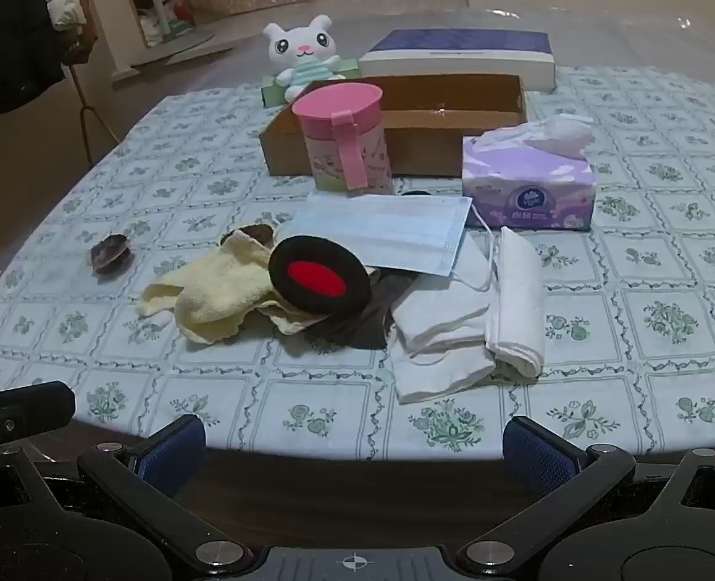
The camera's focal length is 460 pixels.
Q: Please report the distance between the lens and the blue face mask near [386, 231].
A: 412 millimeters
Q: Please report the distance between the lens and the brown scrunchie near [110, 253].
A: 485 millimeters
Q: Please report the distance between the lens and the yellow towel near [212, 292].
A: 390 millimeters
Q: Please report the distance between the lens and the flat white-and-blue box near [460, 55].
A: 733 millimeters
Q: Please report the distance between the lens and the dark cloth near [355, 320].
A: 370 millimeters
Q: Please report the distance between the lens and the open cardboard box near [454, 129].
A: 493 millimeters
